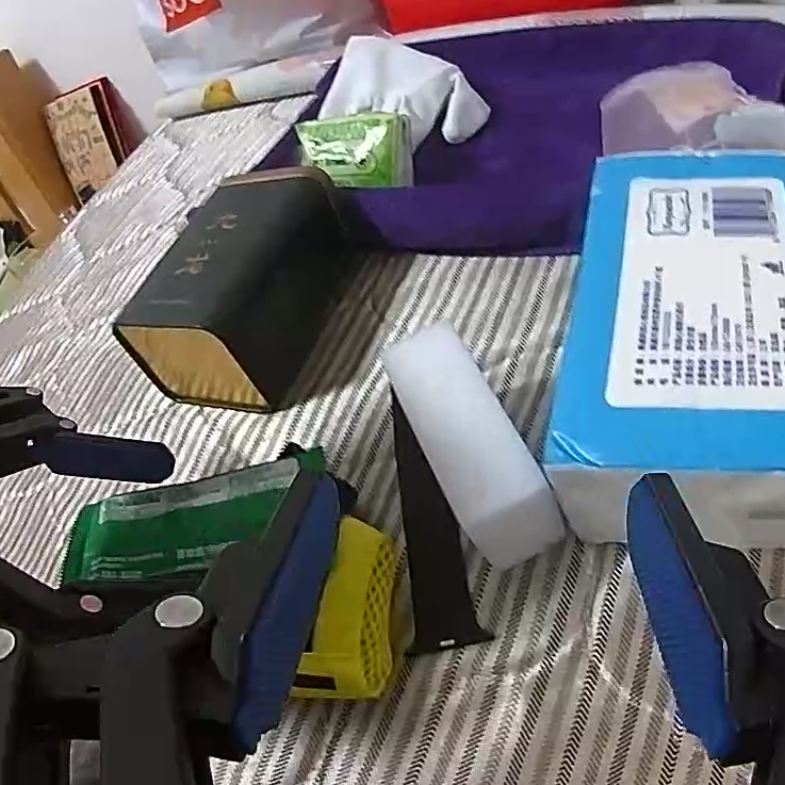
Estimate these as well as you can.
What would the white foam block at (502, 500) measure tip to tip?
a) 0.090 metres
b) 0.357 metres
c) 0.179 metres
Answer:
a
